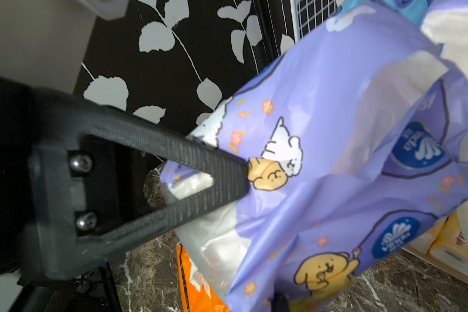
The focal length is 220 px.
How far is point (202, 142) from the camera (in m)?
0.097
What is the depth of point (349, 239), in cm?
8.7
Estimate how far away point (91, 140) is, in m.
0.082
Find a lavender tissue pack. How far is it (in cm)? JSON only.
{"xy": [354, 126], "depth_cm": 7.5}
